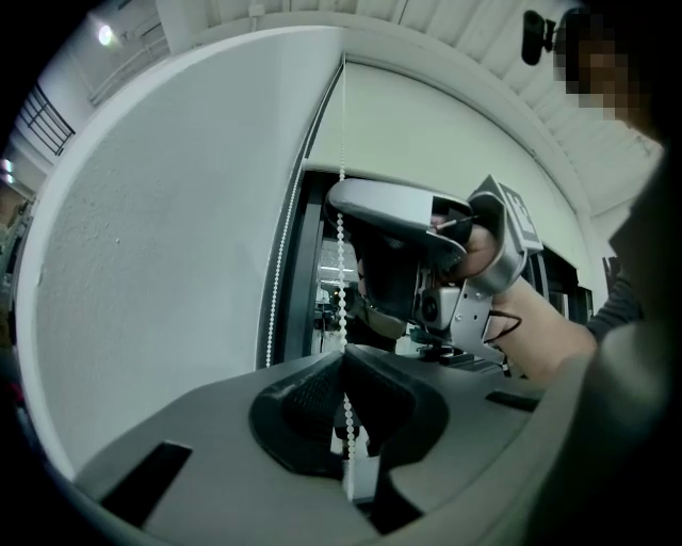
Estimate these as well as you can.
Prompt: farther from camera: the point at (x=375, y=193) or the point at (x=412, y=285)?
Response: The point at (x=412, y=285)

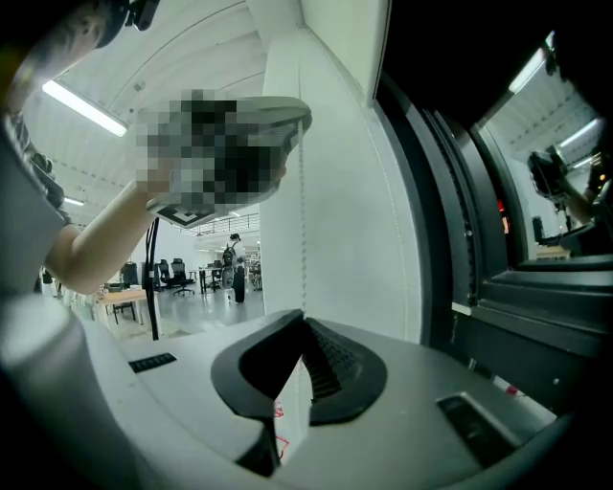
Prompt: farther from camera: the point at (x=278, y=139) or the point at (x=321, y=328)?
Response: The point at (x=278, y=139)

